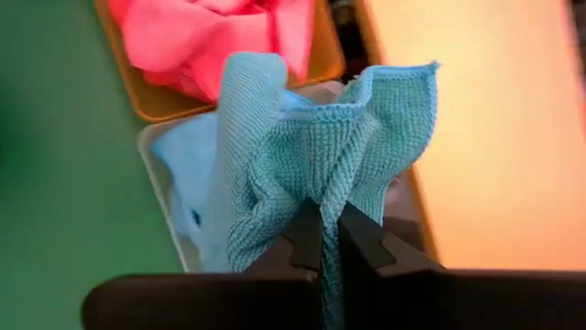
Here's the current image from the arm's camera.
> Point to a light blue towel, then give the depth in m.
(302, 146), 0.100 meters
